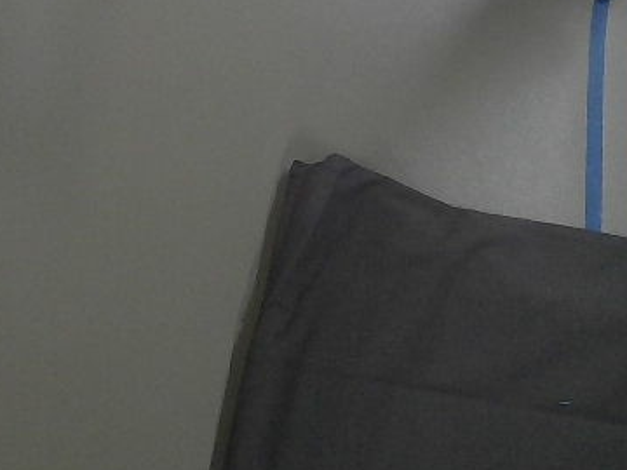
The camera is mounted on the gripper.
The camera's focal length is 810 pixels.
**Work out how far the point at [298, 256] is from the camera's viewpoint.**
approximately 412 mm

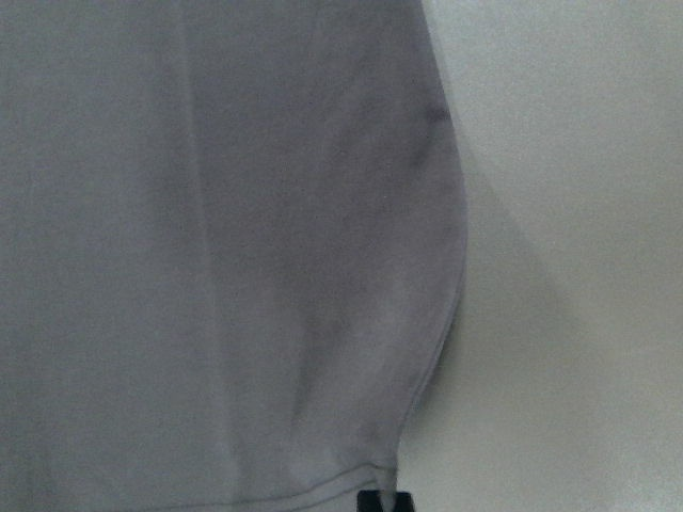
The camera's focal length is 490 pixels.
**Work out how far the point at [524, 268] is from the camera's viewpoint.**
approximately 210 mm

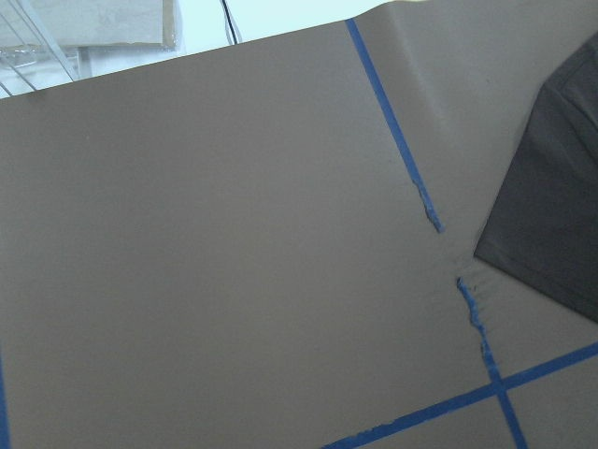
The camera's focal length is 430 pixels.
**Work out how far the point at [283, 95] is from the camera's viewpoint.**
approximately 452 mm

